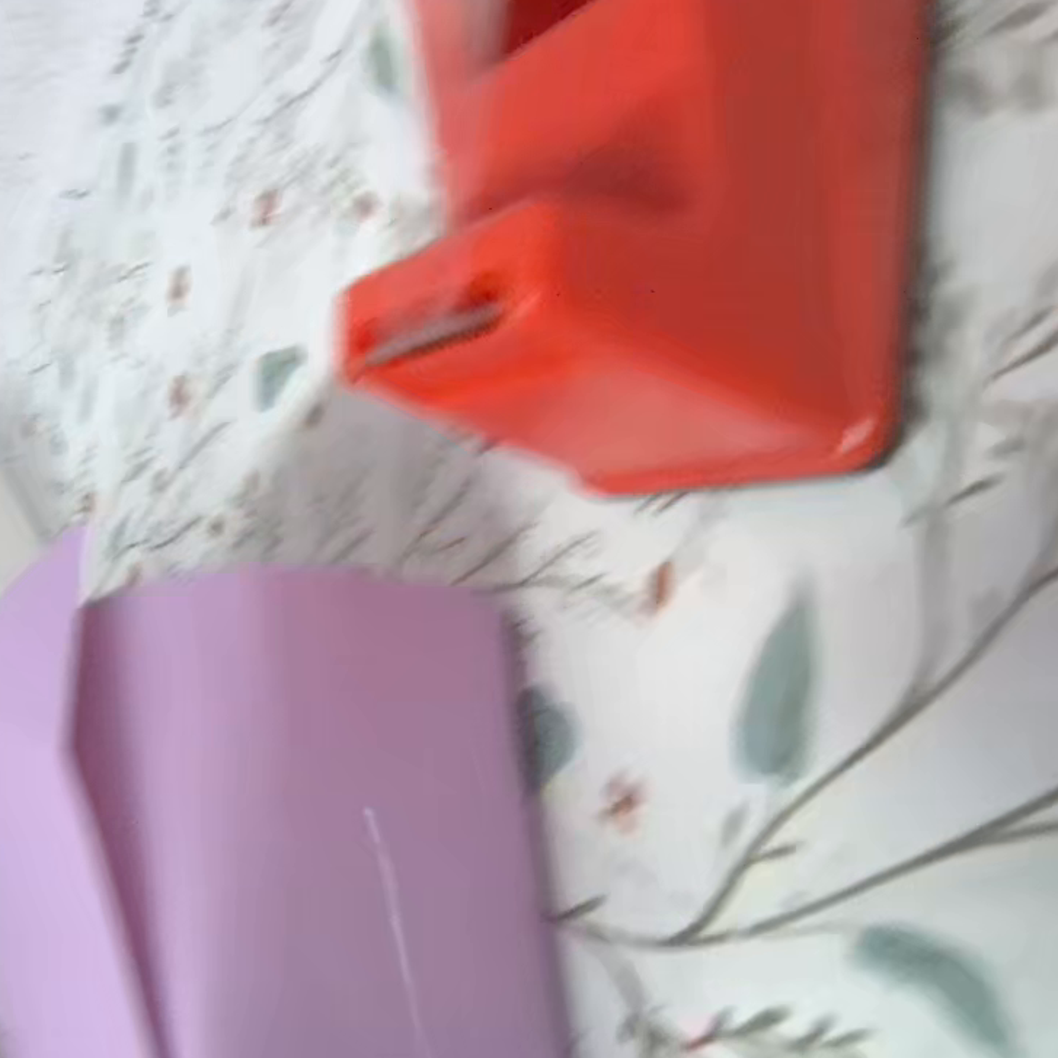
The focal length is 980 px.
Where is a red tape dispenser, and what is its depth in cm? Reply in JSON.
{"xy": [649, 316], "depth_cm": 11.5}
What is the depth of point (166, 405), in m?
0.380
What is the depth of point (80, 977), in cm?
16.6
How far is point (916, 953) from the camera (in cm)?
13.8
